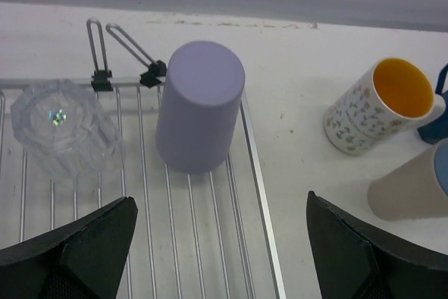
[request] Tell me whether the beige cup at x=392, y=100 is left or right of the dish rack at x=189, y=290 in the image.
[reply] right
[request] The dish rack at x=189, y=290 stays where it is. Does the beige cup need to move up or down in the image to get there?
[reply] down
